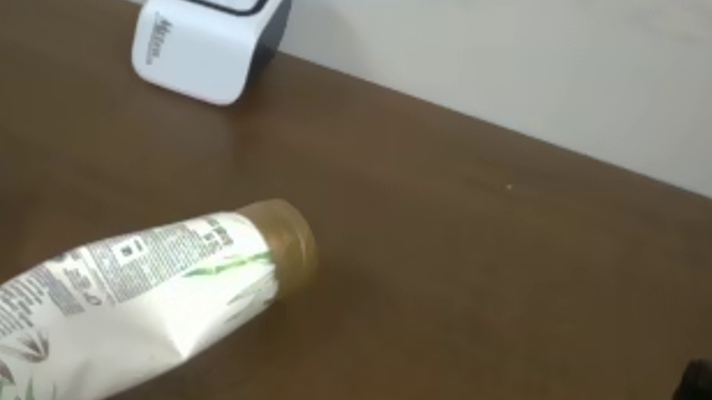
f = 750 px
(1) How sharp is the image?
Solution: Somewhat blurry and low in detail
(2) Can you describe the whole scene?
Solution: A dark brown surface meets a pale wall or panel at the upper right. A white tube with printed text and plant designs lies at the lower left, and a white device with rounded corners sits at the top, partly cut off. A small dark shape pokes in at the bottom right corner, and the rest of the surface is mostly bare.
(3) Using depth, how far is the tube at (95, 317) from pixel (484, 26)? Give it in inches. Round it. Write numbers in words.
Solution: sixteen inches
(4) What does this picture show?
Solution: A white tube with a gold-brown cap lies on a dark brown surface, with a white rounded device near a pale wall behind it.
